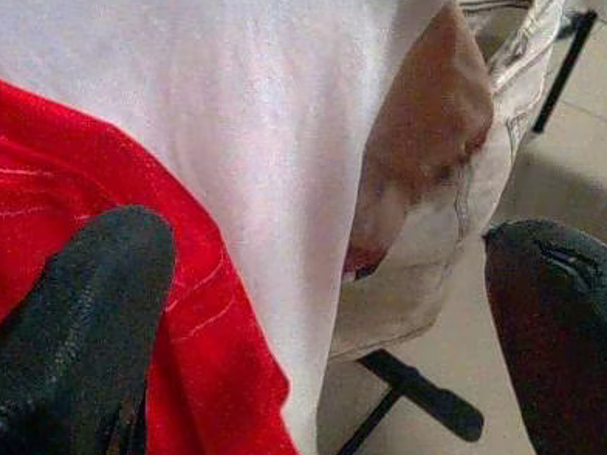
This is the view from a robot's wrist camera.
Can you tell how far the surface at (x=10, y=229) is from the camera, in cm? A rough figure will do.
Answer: The depth is 20 cm.
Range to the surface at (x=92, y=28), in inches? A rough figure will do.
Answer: It's about 10 in away.
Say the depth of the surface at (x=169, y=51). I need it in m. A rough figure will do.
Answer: Estimated at 0.26 m.
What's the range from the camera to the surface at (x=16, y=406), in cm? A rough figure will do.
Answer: 6 cm.
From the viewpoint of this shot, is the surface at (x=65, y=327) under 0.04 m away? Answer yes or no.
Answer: No
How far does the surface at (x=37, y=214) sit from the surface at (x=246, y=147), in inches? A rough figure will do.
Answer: They're about 4 in apart.
